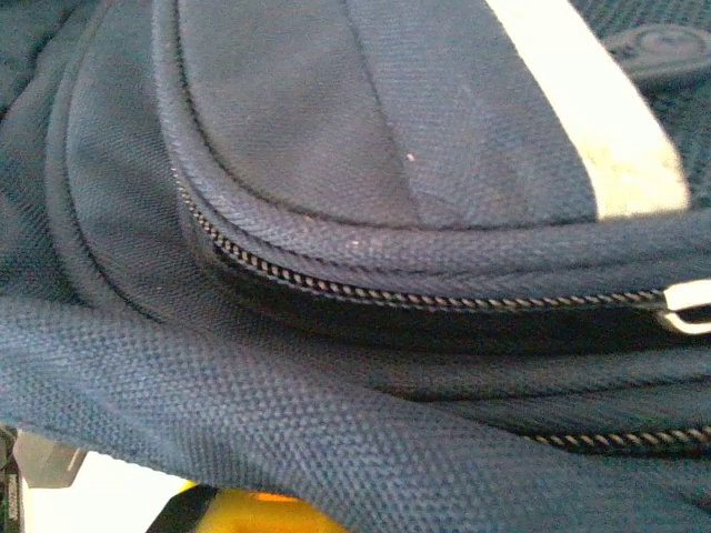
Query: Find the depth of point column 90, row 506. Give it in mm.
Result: 310 mm
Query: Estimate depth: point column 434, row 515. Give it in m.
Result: 0.06 m
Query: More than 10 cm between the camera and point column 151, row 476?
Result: yes
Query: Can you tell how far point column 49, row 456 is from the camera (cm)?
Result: 33 cm
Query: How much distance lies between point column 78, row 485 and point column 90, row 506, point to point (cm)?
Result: 3 cm
